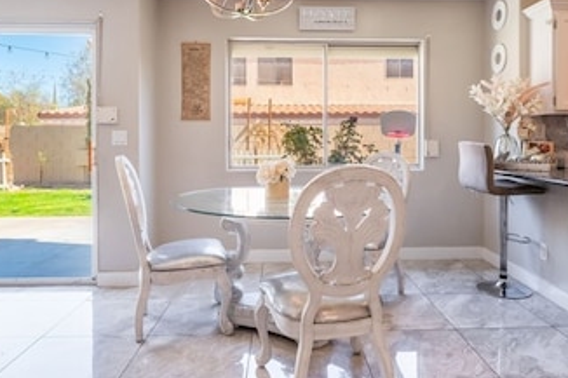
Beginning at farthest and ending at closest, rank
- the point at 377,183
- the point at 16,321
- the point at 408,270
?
the point at 408,270 → the point at 16,321 → the point at 377,183

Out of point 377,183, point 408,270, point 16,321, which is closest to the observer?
point 377,183

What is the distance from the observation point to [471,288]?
3.48 metres

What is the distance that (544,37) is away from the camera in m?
3.21

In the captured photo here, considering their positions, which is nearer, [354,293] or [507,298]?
[354,293]

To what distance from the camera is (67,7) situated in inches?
139

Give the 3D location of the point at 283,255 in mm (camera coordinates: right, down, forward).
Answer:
(12, 592, 4306)

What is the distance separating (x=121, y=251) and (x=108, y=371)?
1434 mm

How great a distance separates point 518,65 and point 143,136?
124 inches

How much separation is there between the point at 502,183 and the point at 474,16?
1.81m

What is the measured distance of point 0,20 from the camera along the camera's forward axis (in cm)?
355

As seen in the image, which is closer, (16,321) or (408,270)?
(16,321)

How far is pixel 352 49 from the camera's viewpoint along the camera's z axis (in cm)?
419

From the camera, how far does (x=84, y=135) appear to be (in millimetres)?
3742

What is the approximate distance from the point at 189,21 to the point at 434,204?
2.88m

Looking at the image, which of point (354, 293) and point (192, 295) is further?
point (192, 295)

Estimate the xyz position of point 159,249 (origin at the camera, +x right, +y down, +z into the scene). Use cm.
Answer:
(-76, 36, 291)

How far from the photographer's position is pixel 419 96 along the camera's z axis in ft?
13.9

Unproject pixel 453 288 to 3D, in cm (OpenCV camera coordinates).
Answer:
(132, 75, 350)

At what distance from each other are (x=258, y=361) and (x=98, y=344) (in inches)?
38.6

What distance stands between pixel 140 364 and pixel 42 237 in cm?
263

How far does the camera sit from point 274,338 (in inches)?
108

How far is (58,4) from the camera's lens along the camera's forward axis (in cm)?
353
